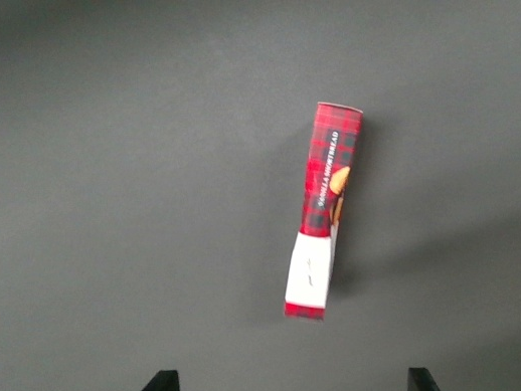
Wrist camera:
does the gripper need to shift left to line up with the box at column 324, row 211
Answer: no
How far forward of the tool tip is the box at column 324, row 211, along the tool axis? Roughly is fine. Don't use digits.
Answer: eight inches
